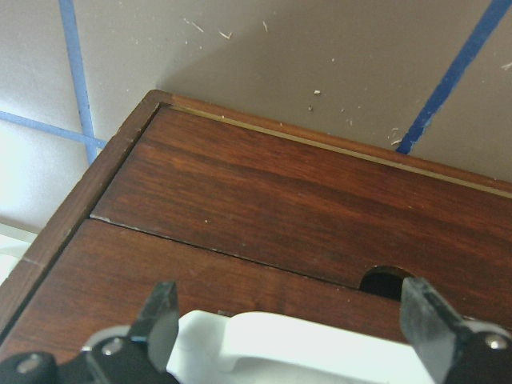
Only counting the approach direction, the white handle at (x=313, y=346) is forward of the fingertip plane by 0.6 inches.
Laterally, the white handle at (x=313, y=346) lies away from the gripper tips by 0.5 inches to the right.
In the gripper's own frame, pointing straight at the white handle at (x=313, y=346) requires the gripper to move down.
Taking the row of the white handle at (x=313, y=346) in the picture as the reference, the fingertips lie above it.
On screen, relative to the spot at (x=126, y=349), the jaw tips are higher.
